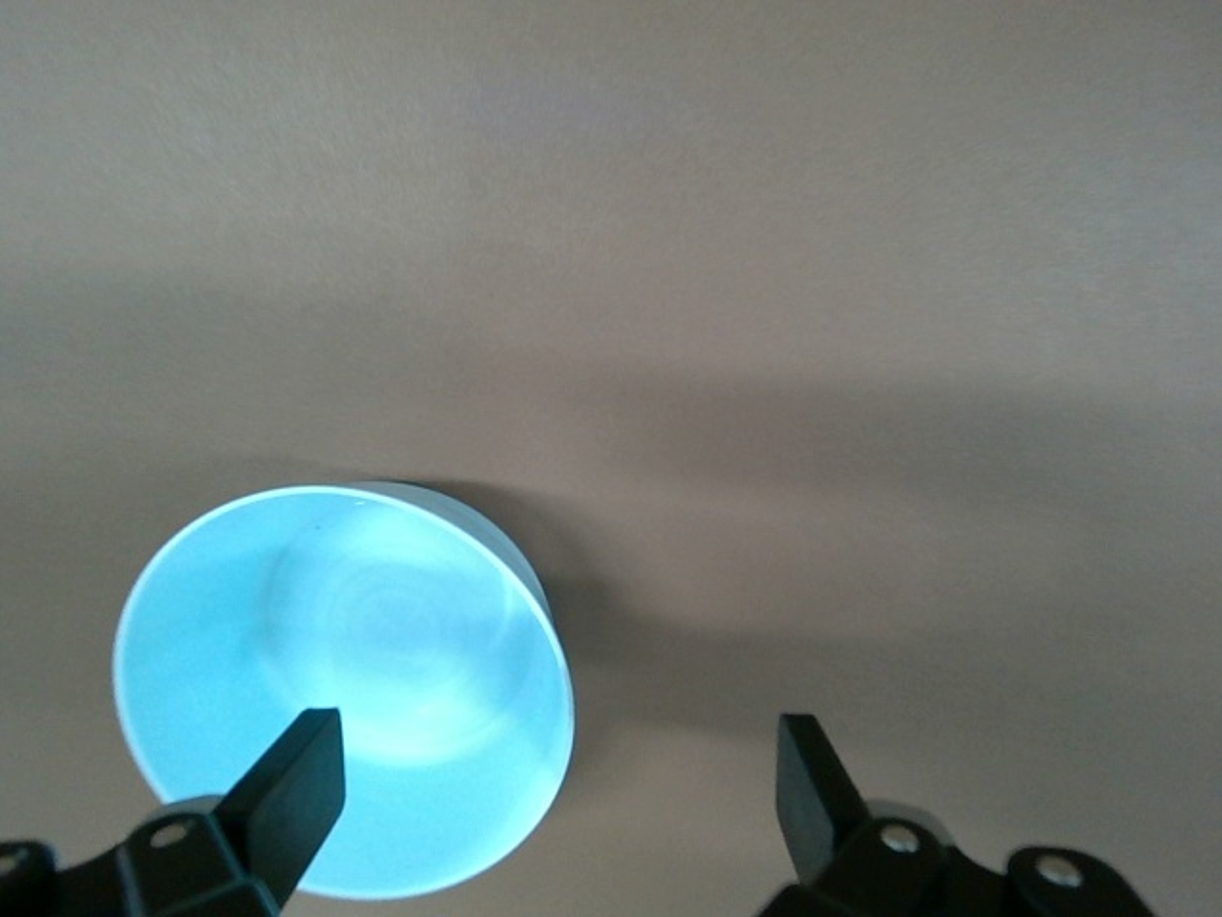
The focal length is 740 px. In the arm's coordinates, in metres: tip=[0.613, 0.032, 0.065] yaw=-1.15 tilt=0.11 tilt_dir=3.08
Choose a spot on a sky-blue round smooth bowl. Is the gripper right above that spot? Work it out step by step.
Sky-blue round smooth bowl: at (379, 602)
Spot straight below the gripper: (589, 609)
Offset right in the picture ≈ -0.064 m
Offset up in the picture ≈ 0.004 m
Picture right, in the arm's axes = (cos(yaw), sin(yaw)) = (cos(-1.15), sin(-1.15)) = (0.408, -0.913)
Picture up, in the arm's axes = (-sin(yaw), cos(yaw)) = (0.913, 0.408)
Move = offset right × picture right + offset up × picture up = -0.064 × (0.408, -0.913) + 0.004 × (0.913, 0.408) = (-0.022, 0.060) m
New position = tip + move = (0.613, 0.032) + (-0.022, 0.060) = (0.591, 0.092) m
Length of the move = √((-0.022)² + 0.060²) = 0.064 m
Lined up (within 0.02 m)? 0.064 ≥ 0.02, so no
